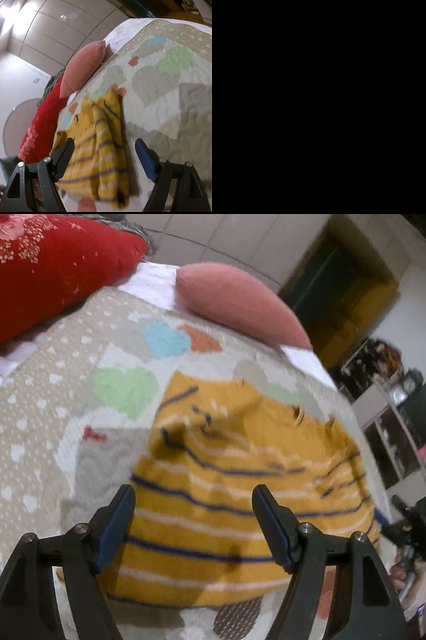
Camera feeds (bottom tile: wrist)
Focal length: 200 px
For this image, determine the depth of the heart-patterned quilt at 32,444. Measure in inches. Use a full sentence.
The estimated depth of the heart-patterned quilt at 32,444 from the camera is 4.8 in.

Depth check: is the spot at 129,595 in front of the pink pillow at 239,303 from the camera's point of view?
Yes.

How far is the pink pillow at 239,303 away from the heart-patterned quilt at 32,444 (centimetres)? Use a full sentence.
Measured point to point, the pink pillow at 239,303 and the heart-patterned quilt at 32,444 are 48.1 cm apart.

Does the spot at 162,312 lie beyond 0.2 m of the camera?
Yes.

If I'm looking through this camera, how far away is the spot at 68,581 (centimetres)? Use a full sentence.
Seen from the camera, the spot at 68,581 lies at a depth of 3.6 cm.

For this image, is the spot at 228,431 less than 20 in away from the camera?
Yes.

